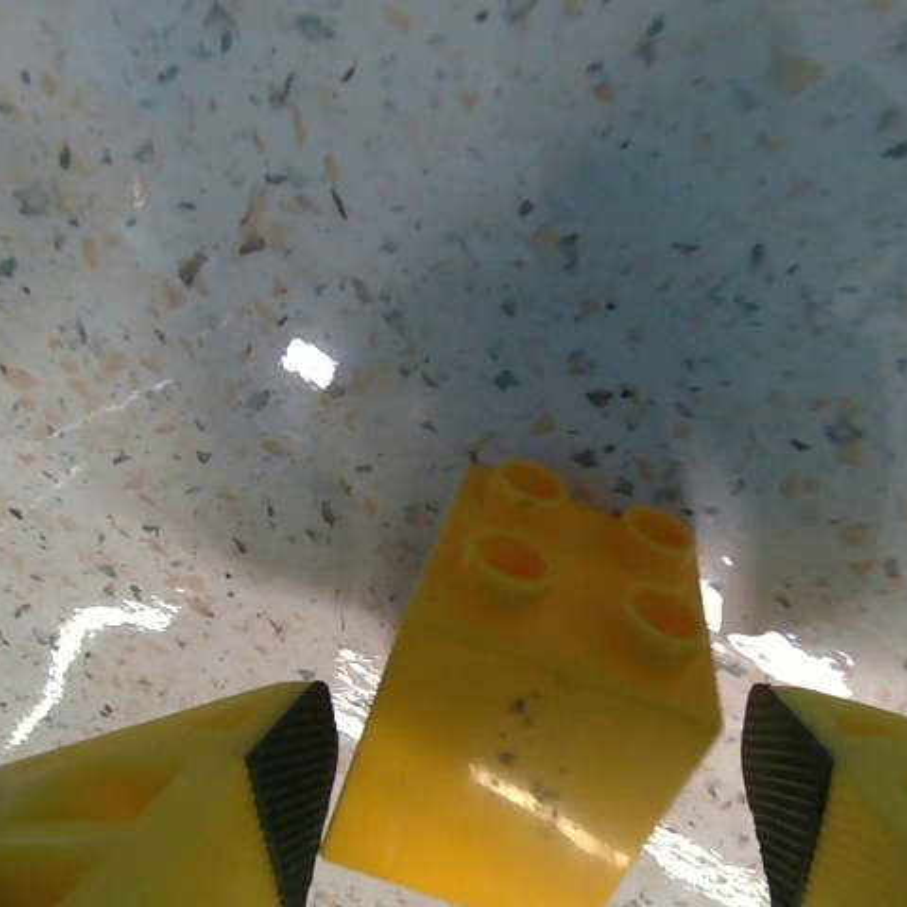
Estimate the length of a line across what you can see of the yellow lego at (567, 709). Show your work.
Real span ≈ 3.0 cm
Endpoints: (393, 648), (699, 756)
Span in the image = √((699 − 393)² + (756 − 648)²) = 324 px
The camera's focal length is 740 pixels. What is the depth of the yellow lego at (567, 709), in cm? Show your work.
Depth = focal length × real span / span in the image = 740 × 3.0 / 324 = 6.9 cm
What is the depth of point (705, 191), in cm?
7.8
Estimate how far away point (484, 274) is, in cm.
8.4
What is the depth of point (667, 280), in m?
0.082
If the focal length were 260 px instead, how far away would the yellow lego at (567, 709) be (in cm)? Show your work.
Depth = focal length × real span / span in the image = 260 × 3.0 / 324 = 2.4 cm
